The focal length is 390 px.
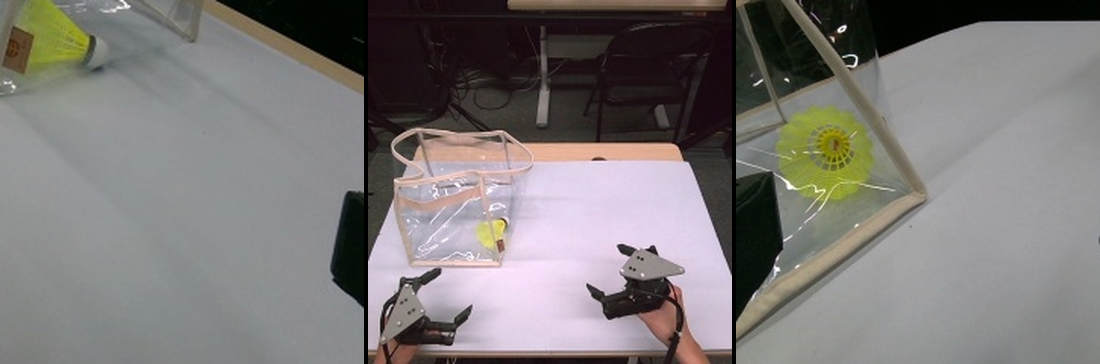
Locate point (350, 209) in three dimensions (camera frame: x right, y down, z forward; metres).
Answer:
(0.036, 0.006, 0.093)

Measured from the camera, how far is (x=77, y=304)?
0.631 ft

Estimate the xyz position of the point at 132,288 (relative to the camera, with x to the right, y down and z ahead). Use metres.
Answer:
(-0.027, 0.057, 0.208)

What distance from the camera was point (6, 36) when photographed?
10.36 inches

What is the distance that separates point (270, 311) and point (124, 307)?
8.1cm

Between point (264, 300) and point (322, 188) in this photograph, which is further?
point (322, 188)

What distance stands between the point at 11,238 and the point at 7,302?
39 millimetres

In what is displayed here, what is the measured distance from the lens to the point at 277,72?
42.5cm

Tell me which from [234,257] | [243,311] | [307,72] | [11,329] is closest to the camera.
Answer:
[11,329]

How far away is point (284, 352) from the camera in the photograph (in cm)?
20.8

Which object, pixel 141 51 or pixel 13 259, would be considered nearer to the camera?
pixel 13 259

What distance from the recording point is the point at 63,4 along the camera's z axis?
42.4 centimetres

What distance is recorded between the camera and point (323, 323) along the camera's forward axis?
0.744 ft

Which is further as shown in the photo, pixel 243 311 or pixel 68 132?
pixel 68 132

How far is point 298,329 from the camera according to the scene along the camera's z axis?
0.220m

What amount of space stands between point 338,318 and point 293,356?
3.9 centimetres

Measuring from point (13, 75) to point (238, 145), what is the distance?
0.634ft

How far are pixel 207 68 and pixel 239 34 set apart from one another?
10.7cm

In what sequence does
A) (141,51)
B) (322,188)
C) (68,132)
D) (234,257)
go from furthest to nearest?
(141,51)
(322,188)
(68,132)
(234,257)

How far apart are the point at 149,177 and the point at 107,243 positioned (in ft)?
0.210

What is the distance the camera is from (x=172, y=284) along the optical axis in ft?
0.709

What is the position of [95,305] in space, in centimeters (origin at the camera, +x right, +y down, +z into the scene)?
(-4.4, 6.4, 19.4)

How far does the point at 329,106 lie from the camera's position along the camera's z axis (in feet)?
1.306
